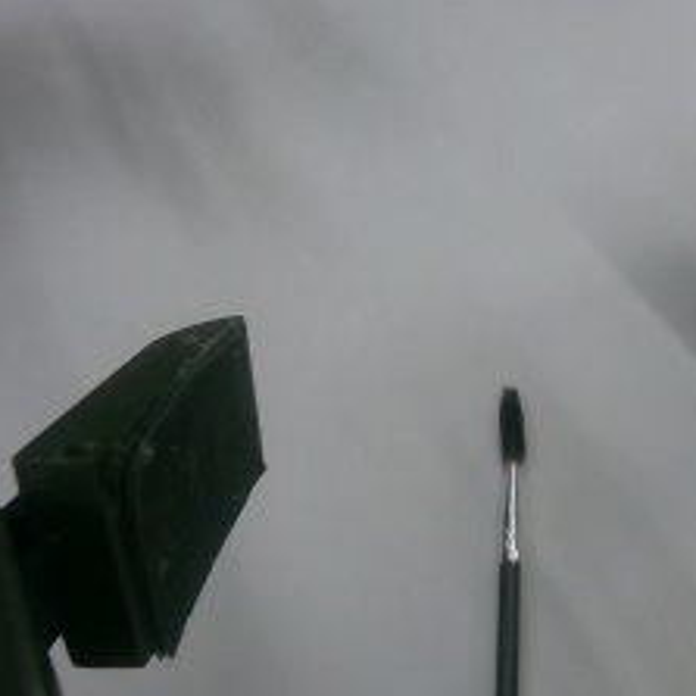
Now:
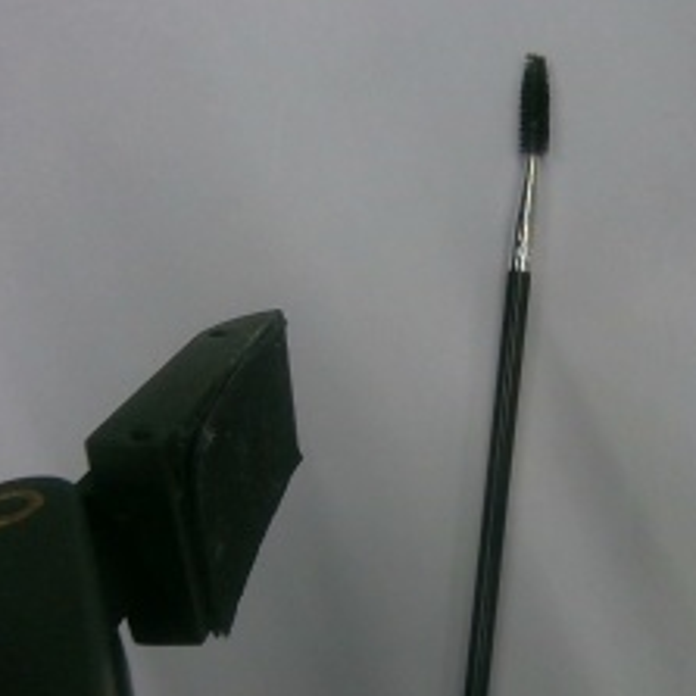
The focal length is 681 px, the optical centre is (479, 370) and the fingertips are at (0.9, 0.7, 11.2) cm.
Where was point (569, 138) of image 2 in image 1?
[544, 449]
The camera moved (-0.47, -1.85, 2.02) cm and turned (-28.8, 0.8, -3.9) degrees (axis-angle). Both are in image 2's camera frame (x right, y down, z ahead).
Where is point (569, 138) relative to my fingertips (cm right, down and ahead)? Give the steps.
Match in image 1: (544, 449)
Lens distortion: small
With the camera's turn undone = (544, 449) rotated by (28.8, -0.8, 3.9) degrees = (545, 97)
Disparity in y = 97 - 138 = -41 px
Pixels from centre = 97 - 370 = -273 px
Depth = (focal length × move down - pixels from centre × move ahead) / disparity = (681 × (-1.85) - (-273) × 2.02) / (-41) = (-1259.85 - (-551.46)) / (-41) = -708.39 / (-41) = 17.3 cm
Right of the camera = (x - centre x) × depth / focal length = (569 - 479) × 17.3 / 681 = 2.3 cm
Down from the camera = (y - centre y) × depth / focal length = (138 - 370) × 17.3 / 681 = -5.9 cm
Offset = (right, down, depth) - fingertips = (2.3, -5.9, 17.3) - (0.9, 0.7, 11.2) = (1.4, -6.6, 6.1) cm
Is that point where the fingertips would close? no
